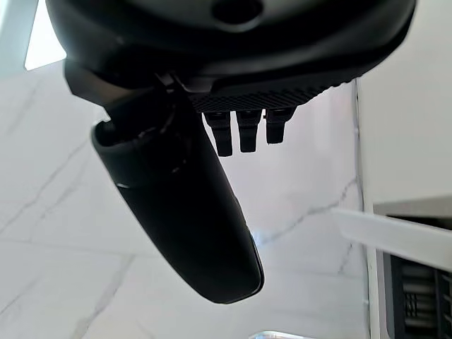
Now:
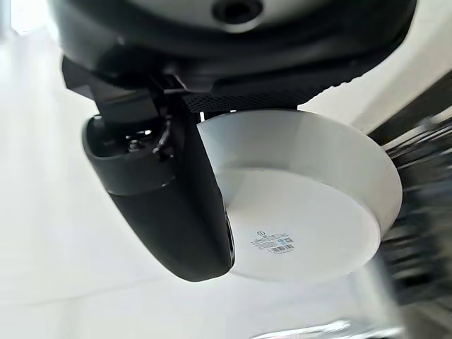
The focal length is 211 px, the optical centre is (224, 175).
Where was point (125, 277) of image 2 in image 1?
hidden
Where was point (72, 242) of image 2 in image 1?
hidden
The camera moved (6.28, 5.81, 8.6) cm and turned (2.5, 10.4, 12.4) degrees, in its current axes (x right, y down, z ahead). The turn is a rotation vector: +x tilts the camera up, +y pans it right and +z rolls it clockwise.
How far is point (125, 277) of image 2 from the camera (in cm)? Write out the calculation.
In image 1: hidden, so can't triangulate
Depth by eye ≈ 52.3 cm
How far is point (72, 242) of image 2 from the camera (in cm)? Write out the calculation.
In image 1: hidden, so can't triangulate
Depth by eye ≈ 56.3 cm
